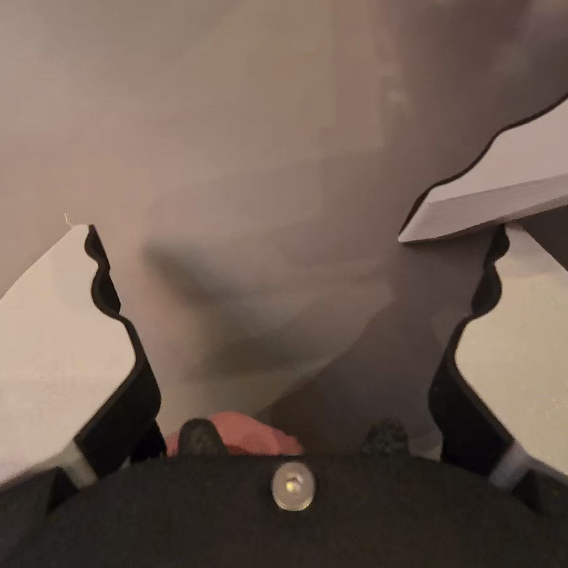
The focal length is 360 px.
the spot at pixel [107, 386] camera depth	70 mm
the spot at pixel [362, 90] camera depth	137 mm
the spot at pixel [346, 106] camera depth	138 mm
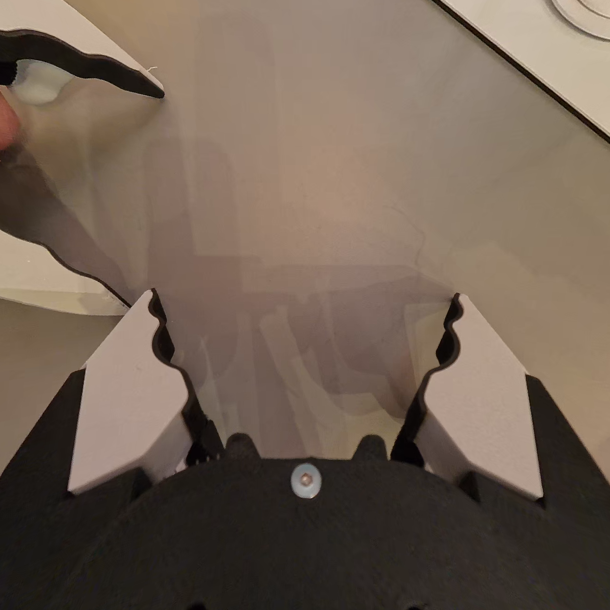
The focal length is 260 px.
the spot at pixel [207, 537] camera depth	42 mm
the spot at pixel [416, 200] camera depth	150 mm
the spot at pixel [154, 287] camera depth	127 mm
